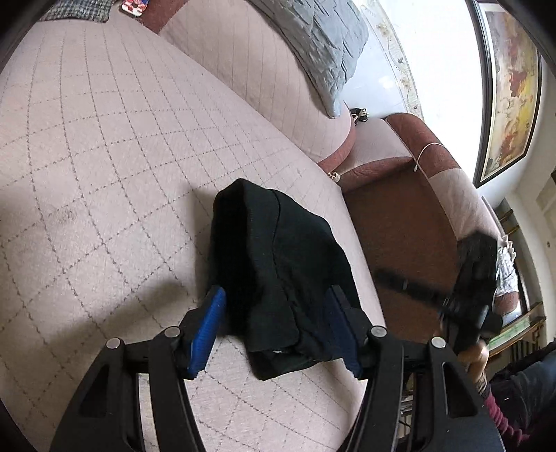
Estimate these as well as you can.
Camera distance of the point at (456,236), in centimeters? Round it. around 53 centimeters
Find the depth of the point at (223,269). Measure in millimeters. around 161 millimeters
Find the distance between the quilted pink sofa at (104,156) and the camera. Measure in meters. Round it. around 0.11 meters
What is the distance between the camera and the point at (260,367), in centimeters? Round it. around 15 centimeters
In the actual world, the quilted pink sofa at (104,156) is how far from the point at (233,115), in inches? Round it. around 10 inches
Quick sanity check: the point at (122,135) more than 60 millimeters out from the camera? yes
